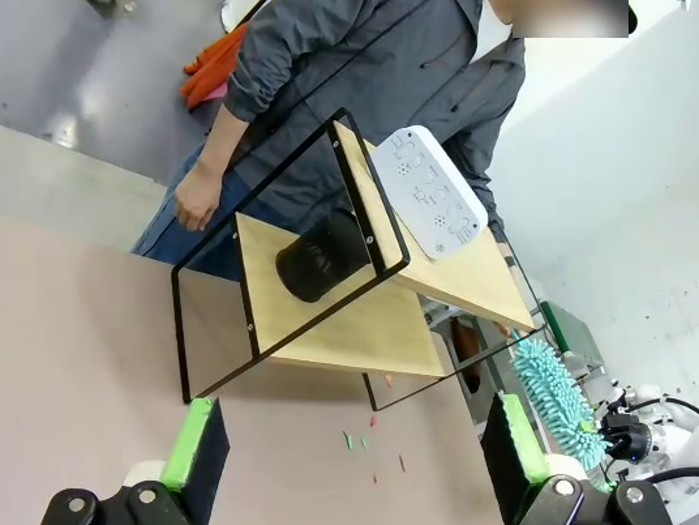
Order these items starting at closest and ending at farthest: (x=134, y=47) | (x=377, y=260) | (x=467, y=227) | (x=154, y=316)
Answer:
(x=377, y=260) → (x=467, y=227) → (x=154, y=316) → (x=134, y=47)

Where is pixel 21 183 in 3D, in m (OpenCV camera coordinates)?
(-1.155, -0.286, 1.377)

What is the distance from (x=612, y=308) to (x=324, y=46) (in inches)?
128.44

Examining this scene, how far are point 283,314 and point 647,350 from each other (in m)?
3.31

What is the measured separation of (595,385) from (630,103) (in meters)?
1.63

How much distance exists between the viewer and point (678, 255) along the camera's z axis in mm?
2866

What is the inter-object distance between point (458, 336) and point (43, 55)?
11.336ft

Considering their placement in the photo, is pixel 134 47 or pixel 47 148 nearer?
pixel 47 148

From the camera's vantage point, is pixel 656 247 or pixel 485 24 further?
pixel 656 247

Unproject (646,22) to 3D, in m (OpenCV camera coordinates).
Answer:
(1.319, -1.053, 1.607)

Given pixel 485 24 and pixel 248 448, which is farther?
pixel 485 24

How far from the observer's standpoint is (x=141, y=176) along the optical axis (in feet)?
6.13

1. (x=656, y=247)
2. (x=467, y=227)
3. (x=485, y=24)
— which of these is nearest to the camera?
(x=467, y=227)

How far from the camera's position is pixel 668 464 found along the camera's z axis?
2.309 ft

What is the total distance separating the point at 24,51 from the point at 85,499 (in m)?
2.30

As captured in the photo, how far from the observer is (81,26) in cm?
198.5

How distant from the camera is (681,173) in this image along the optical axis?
9.191ft

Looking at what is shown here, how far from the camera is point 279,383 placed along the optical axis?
0.72 metres

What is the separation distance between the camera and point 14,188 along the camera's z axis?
4.415 feet

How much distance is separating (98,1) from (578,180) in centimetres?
307.6

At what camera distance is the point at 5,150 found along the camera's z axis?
1370 millimetres

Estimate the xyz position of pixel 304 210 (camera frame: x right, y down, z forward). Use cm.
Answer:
(-8.7, -10.0, 91.0)

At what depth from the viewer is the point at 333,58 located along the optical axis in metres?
0.74
